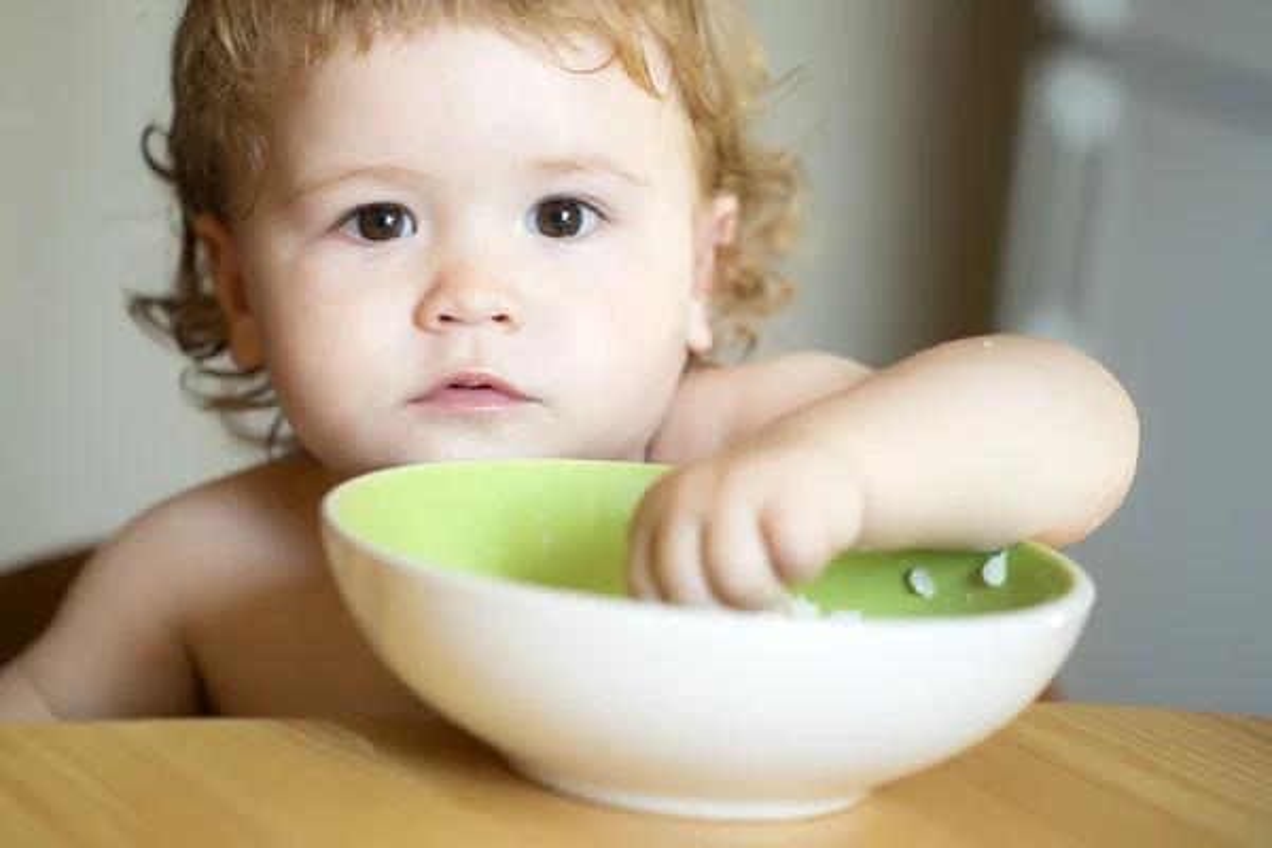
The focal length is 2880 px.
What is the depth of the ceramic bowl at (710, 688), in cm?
54.7
